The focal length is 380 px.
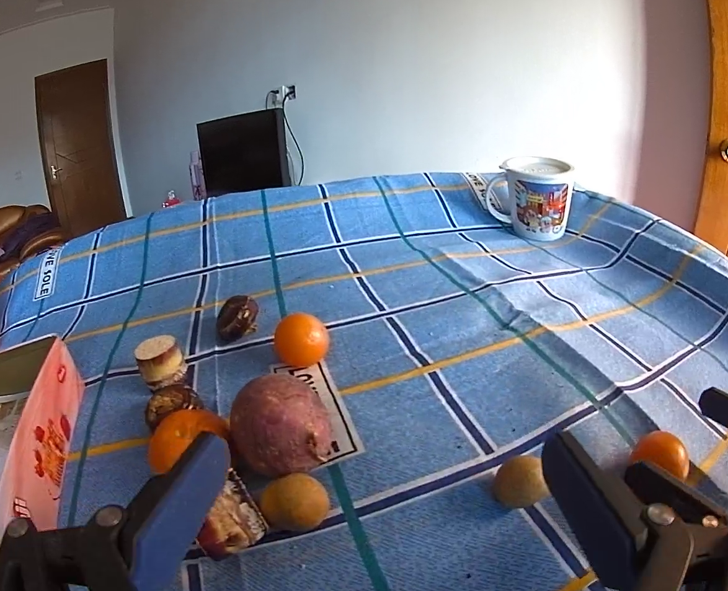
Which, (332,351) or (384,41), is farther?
(384,41)

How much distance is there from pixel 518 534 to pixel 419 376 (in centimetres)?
11.9

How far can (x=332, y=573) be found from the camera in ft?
0.401

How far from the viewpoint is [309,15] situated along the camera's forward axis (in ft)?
4.507

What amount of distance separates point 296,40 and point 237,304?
1724 millimetres

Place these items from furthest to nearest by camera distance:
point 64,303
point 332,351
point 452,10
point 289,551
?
point 452,10 → point 64,303 → point 332,351 → point 289,551

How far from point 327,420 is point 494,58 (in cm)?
128.3

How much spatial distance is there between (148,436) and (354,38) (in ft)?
5.255

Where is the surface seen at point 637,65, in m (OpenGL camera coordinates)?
(0.777, 0.701, -0.739)

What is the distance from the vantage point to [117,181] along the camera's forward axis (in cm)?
354.8

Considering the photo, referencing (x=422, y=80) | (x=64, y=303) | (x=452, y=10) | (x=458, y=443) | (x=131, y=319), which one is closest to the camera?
(x=458, y=443)

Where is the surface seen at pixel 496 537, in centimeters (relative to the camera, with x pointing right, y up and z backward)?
(5.7, -10.4, -13.2)

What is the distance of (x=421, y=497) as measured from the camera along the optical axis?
15.4 centimetres

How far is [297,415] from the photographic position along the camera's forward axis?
0.502 ft

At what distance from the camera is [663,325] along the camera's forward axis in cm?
26.5

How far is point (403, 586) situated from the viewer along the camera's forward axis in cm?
11.6

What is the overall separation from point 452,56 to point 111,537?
1423 millimetres

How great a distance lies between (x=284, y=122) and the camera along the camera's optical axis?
153.3 cm

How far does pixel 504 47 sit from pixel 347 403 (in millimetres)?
1256

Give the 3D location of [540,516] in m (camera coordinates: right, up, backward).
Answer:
(0.080, -0.100, -0.138)

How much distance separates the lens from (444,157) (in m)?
1.304

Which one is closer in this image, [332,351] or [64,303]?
[332,351]

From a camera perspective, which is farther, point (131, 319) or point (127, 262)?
point (127, 262)
